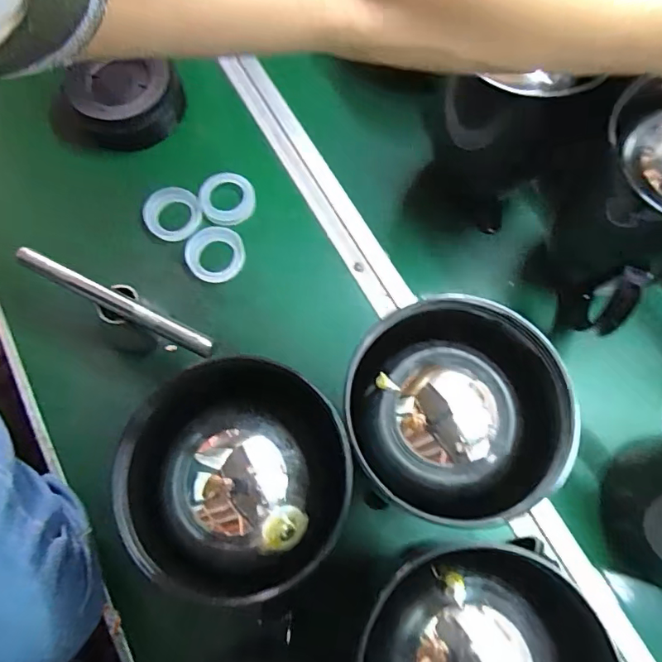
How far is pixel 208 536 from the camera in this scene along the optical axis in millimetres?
291

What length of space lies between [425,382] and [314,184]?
300 mm

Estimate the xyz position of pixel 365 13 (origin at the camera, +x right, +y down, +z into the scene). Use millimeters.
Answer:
(16, -151, 238)

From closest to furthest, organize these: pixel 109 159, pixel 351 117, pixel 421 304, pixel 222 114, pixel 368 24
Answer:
pixel 368 24, pixel 421 304, pixel 351 117, pixel 222 114, pixel 109 159

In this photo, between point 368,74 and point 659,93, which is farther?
point 368,74

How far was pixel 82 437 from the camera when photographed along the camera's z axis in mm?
474

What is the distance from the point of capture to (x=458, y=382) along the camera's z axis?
0.317 meters

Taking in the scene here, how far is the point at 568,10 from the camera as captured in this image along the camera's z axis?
227 millimetres

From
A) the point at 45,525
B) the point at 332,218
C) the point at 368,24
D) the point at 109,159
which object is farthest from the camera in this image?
the point at 109,159

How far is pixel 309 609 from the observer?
0.411 meters

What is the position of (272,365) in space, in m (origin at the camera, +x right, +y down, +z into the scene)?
(-0.033, 0.020, 0.286)

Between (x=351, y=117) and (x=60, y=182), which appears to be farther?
(x=60, y=182)

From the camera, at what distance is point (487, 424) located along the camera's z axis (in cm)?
31.9

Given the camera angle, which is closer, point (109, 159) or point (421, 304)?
point (421, 304)

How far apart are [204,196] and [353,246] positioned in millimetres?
167

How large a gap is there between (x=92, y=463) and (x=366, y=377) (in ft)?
0.970

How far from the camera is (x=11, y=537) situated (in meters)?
0.331

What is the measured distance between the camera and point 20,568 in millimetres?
320

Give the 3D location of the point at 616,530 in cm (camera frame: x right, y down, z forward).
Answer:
(25.6, 17.9, 44.8)

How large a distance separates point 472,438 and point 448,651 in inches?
4.73

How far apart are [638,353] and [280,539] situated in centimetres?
41.2

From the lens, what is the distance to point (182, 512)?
29.6cm

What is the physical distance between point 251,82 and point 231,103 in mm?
220
